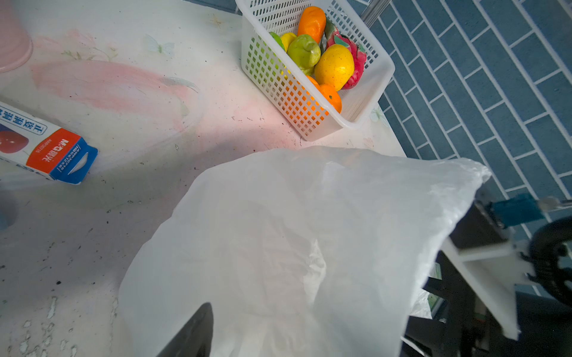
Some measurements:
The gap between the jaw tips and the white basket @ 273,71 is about 33 cm.
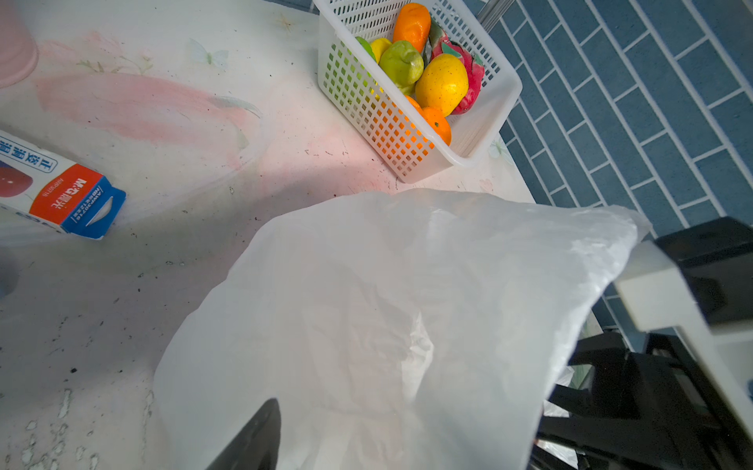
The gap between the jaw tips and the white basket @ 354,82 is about 33 cm.
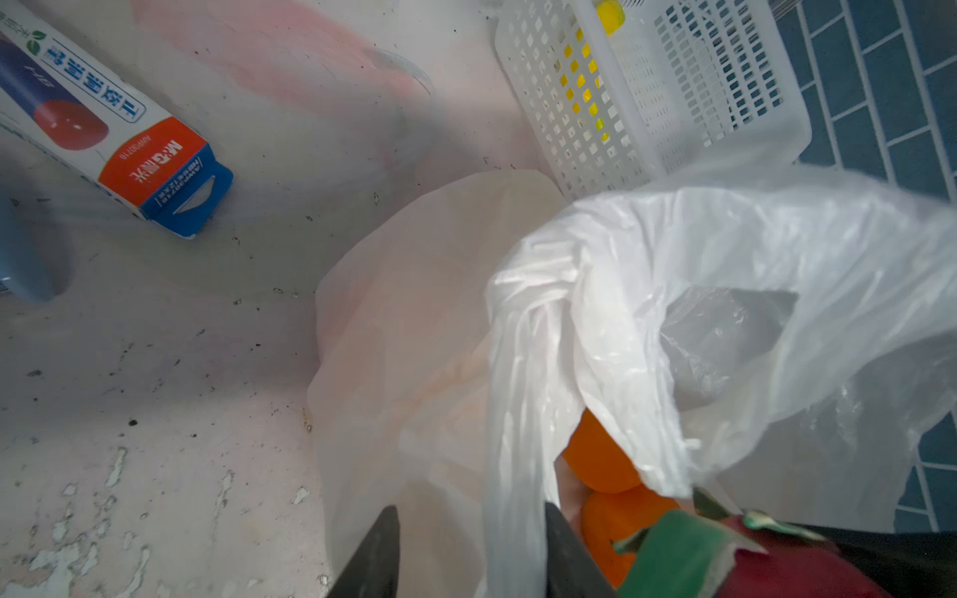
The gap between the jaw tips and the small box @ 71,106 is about 24 cm.
